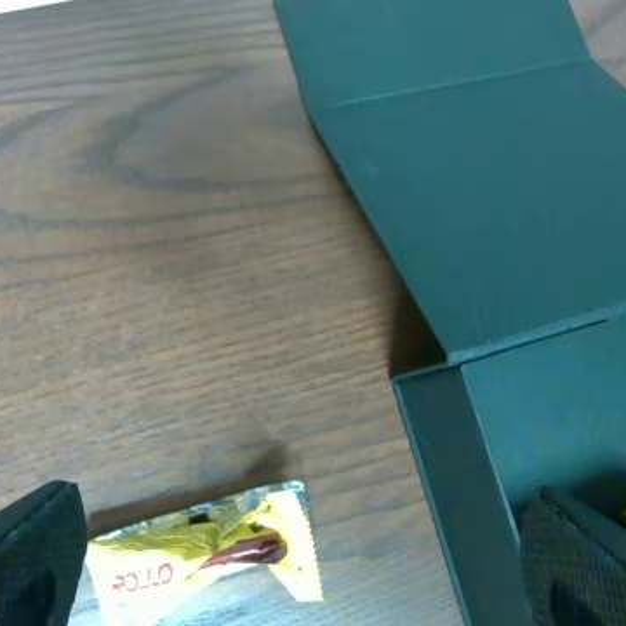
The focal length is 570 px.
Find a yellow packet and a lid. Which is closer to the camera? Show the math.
Yellow packet: pixel (162, 557), depth ≈ 24.8 cm
Lid: pixel (557, 218), depth ≈ 28.3 cm
Depths: 24.8 < 28.3
Answer: yellow packet
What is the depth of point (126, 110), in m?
0.32
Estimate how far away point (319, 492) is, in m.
0.30
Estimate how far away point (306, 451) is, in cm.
30.1
